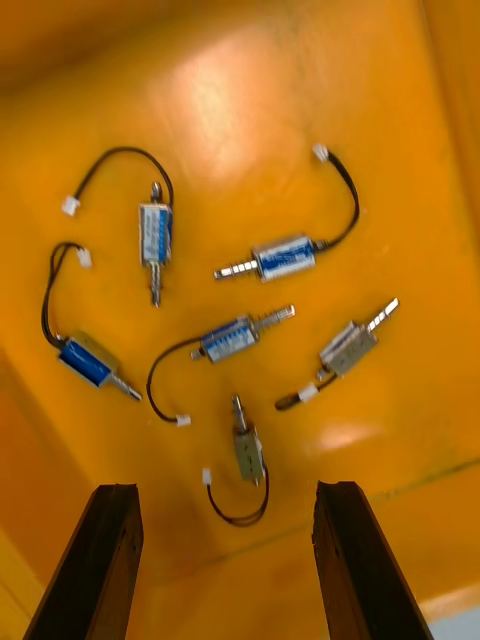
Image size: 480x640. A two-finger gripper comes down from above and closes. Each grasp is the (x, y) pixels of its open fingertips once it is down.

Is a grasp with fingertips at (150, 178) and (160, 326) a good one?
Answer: No

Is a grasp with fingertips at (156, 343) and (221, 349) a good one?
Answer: No

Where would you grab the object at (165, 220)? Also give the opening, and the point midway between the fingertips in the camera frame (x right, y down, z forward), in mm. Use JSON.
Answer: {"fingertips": [[121, 253], [192, 258]], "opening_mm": 37, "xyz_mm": [-38, -28, 205]}

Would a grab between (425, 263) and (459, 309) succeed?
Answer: No

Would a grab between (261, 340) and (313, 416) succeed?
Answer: No

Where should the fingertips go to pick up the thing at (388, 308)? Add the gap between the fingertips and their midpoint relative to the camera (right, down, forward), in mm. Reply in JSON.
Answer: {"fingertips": [[341, 310], [379, 352]], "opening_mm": 36, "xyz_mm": [74, 12, 223]}

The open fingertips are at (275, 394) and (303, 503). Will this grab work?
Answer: No

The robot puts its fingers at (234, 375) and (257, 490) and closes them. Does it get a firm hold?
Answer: Yes

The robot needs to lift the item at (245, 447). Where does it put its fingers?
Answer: [[215, 440], [277, 432]]

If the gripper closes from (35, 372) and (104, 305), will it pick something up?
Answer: Yes

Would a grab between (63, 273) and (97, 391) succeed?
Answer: Yes

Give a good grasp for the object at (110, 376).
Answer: [[56, 371], [113, 330]]

